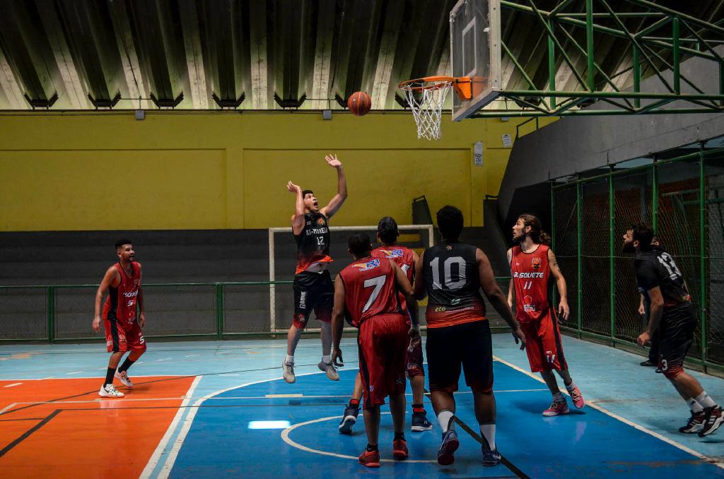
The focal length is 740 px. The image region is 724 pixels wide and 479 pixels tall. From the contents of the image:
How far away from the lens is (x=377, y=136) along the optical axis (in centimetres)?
2003

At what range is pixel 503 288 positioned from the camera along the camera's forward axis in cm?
1703

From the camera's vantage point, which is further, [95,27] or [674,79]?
[95,27]

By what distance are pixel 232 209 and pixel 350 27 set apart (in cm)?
571

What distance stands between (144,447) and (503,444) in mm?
3204

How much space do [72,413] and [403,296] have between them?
4372mm

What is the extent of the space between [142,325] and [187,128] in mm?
10907

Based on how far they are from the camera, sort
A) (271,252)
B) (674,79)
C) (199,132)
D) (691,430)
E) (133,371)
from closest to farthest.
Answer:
(691,430) → (674,79) → (133,371) → (271,252) → (199,132)

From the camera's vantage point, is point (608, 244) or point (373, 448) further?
point (608, 244)

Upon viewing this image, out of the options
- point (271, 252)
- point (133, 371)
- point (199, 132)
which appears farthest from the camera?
point (199, 132)

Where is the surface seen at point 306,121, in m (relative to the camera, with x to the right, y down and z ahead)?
(-1.50, -3.19, 19.92)

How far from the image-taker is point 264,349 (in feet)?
46.9

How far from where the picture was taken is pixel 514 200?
58.3ft

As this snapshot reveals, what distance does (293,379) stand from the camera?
888cm

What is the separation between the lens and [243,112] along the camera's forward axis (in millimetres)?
19781

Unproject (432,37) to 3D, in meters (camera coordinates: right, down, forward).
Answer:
(1.85, -5.31, 19.34)

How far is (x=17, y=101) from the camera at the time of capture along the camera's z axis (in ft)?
65.0

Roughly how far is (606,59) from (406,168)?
6.23 meters

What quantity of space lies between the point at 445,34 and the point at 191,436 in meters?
14.7

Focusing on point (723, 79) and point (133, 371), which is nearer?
point (723, 79)

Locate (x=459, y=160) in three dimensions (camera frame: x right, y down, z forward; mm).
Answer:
(2684, -2177, 20312)

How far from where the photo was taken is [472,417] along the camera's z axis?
25.3 feet

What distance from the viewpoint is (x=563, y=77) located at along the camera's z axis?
2034 centimetres
